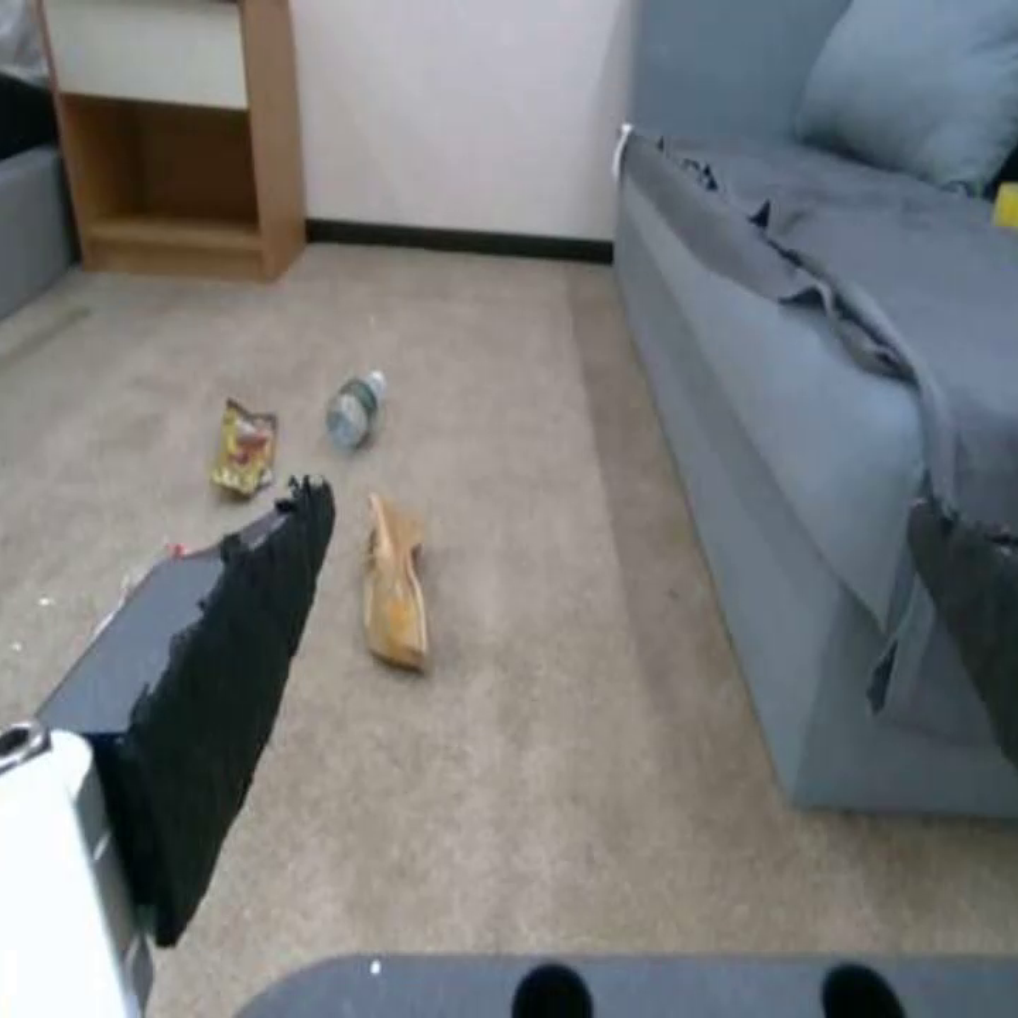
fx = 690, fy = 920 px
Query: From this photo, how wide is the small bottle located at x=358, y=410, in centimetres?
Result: 7.6 cm
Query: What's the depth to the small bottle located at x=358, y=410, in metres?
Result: 0.993 m
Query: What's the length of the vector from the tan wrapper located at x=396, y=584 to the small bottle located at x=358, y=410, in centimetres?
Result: 36.1 cm
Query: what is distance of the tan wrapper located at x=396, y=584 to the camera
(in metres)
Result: 0.697 m
